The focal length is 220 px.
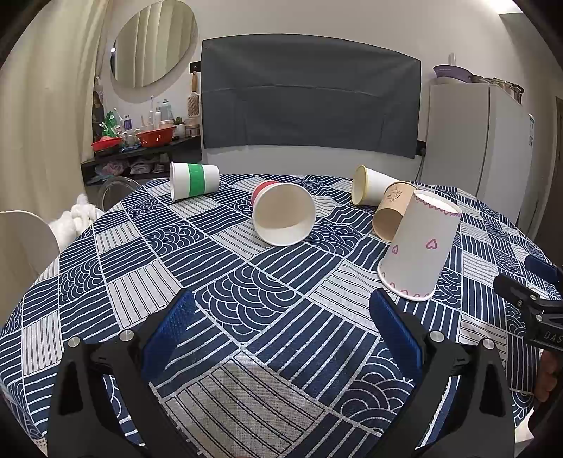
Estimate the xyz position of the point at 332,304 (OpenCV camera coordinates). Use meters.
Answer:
(0.045, 0.066, 0.178)

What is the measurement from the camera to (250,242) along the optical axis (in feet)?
0.860

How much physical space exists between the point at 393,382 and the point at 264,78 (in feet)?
3.689

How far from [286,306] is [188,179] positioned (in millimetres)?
288

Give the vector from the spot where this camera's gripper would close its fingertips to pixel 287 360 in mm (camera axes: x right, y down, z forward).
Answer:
(5, 56, 1)

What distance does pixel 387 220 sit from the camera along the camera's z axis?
259 millimetres

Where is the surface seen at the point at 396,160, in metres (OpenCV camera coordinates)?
(0.643, -0.382, 1.040)

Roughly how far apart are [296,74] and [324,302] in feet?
3.416

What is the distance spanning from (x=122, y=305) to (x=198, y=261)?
0.324 feet

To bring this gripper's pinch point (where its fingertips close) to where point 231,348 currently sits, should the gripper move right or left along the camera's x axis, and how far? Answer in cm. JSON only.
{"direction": "left", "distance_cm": 3.5}

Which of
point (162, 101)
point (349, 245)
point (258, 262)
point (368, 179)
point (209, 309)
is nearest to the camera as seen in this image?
point (209, 309)

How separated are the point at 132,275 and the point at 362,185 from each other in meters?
0.369

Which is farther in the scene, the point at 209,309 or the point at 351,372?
the point at 209,309

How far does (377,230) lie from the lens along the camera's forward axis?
0.276m

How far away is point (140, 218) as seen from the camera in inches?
12.29

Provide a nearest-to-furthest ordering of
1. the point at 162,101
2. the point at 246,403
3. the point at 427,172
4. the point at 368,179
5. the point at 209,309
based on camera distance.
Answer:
the point at 246,403 → the point at 209,309 → the point at 368,179 → the point at 162,101 → the point at 427,172

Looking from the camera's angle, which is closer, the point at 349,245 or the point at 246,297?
the point at 246,297

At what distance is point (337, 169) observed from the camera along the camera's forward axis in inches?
42.28

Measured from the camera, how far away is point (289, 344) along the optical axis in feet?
0.470

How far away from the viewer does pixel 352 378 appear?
0.116 m

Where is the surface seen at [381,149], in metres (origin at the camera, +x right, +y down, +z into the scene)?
(0.536, -0.427, 1.012)

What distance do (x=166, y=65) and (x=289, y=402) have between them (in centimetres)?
131.7

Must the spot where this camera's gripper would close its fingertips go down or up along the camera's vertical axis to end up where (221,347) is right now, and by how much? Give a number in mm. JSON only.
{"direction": "down", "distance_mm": 51}

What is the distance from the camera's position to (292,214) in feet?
0.871

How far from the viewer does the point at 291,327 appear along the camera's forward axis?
158 millimetres

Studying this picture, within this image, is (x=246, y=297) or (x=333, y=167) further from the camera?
(x=333, y=167)

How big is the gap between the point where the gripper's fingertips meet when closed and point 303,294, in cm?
6.7
